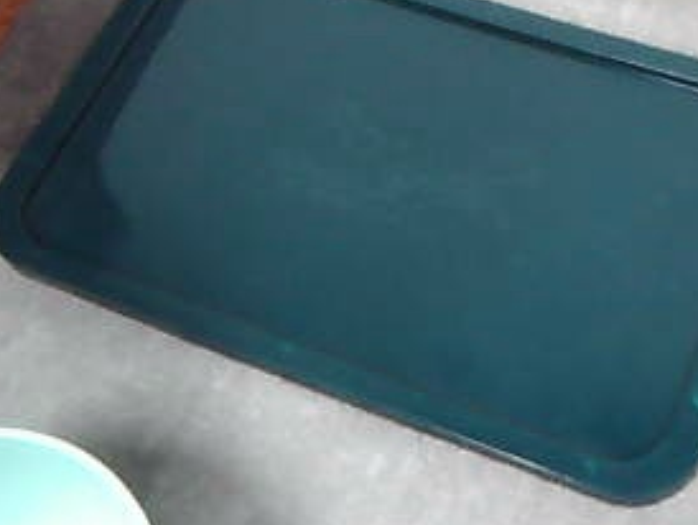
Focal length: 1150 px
Operator: The spot at pixel (x=47, y=14) from the dark tray seen at (x=416, y=205), distance?
[1] 7.2 inches
[2] 4.6 inches
Robot: [1]
Operator: The dark tray seen at (x=416, y=205) is how far from the camera?
[1] 31.5 inches
[2] 16.2 inches
Robot: [2]
Operator: When you look at this photo, can you tell me which of the two, the spot at pixel (x=47, y=14) or the spot at pixel (x=59, y=460), is positioned farther away from the camera that took it?
[1] the spot at pixel (x=59, y=460)
[2] the spot at pixel (x=47, y=14)
Robot: [2]
Operator: Depth reading at the spot at pixel (x=357, y=36)?
[1] 17.8 inches
[2] 10.0 inches
[3] 5.6 inches
[4] 31.5 inches
Robot: [1]
Operator: which of the spot at pixel (x=587, y=482) and the spot at pixel (x=683, y=141) does the camera see from farther away
[1] the spot at pixel (x=683, y=141)
[2] the spot at pixel (x=587, y=482)
Robot: [1]
